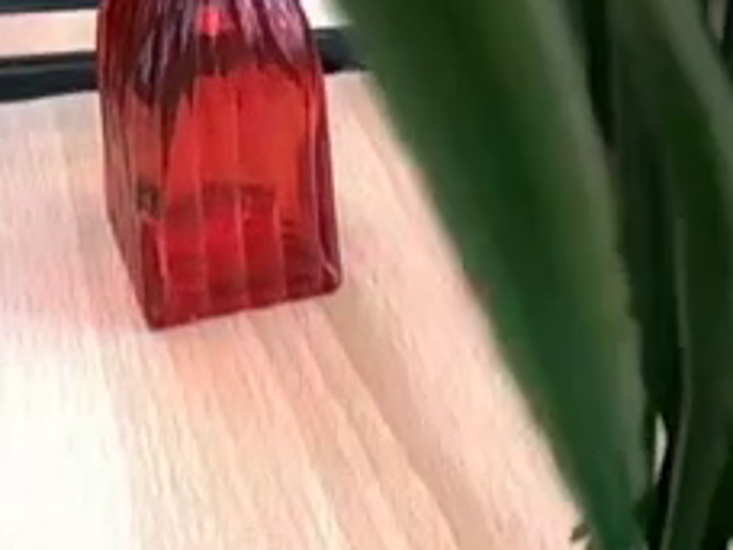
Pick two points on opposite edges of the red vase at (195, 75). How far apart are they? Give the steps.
Actual span ≈ 4.8 cm
Opposite edges: (102, 84), (317, 64)
Apparent span = √((317 - 102)² + (84 - 64)²) = 216 px
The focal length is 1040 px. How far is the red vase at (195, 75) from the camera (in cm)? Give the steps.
Depth = focal length · actual span / apparent span = 1040 · 4.8 / 216 = 23.1 cm
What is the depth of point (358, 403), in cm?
24.7
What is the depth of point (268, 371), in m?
0.252
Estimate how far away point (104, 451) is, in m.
0.230
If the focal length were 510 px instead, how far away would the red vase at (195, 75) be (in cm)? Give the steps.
Depth = focal length · actual span / apparent span = 510 · 4.8 / 216 = 11.3 cm
